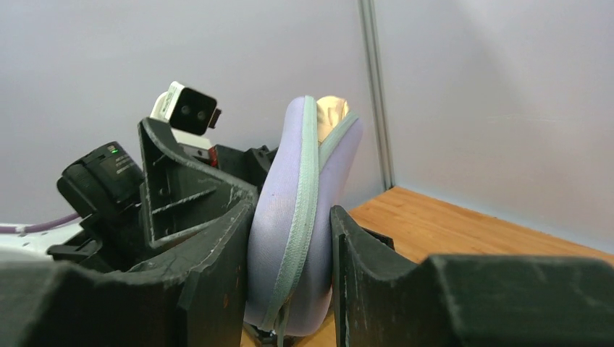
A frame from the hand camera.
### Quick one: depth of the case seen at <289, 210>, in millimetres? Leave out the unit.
129

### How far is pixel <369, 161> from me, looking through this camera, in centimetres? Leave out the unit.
98.2

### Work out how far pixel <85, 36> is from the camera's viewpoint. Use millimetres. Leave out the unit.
565

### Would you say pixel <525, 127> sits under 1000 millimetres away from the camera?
Yes.

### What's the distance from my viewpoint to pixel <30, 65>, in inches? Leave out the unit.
21.0

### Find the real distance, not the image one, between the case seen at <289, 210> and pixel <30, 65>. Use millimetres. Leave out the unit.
652

